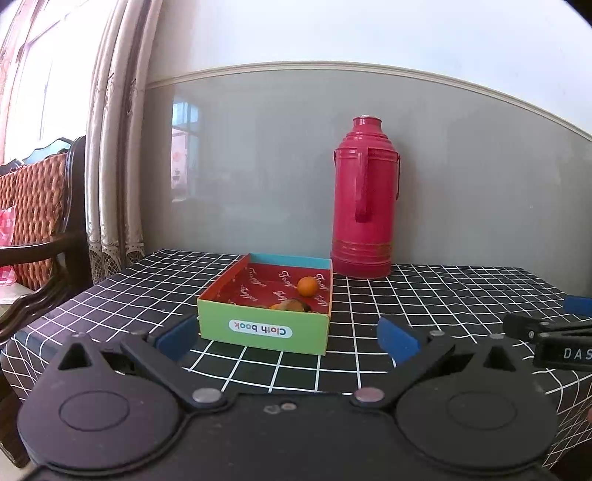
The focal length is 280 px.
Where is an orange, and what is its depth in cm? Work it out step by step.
Pixel: (308, 286)
Opposite edges: (302, 277), (313, 296)
Size in the image = √((313 − 302)² + (296 − 277)²) = 22 px
True size ≈ 3.9 cm
Distance from the camera = focal length × true size / size in the image = 280 × 3.9 / 22 = 49.6 cm
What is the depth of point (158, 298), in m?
0.443
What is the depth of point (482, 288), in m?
0.519
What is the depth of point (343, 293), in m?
0.508
